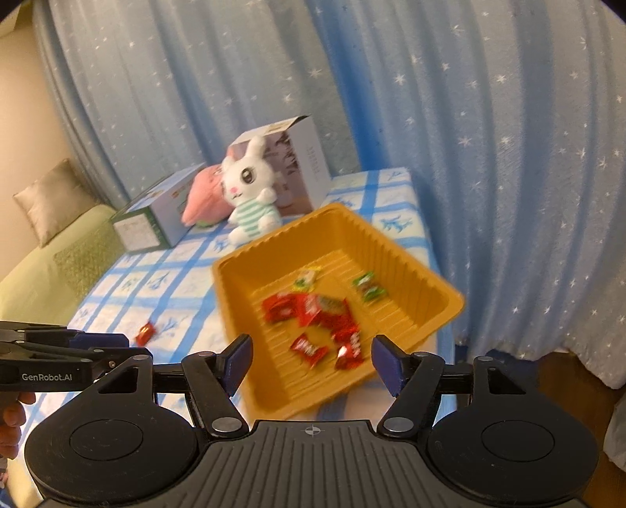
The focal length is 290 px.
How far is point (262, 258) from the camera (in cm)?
42.9
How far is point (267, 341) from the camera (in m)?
0.357
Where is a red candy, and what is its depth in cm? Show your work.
Position in the image: (312, 353)
Endpoints: (297, 338), (321, 359)
Span in the image = sqrt((321 - 297)^2 + (359 - 338)^2) = 32 px
Actual span: about 3.6 cm
Depth = focal length * actual span / span in the image = 290 * 3.6 / 32 = 32.6 cm
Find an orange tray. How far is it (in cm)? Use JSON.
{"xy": [333, 238], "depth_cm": 45.0}
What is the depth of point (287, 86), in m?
0.586
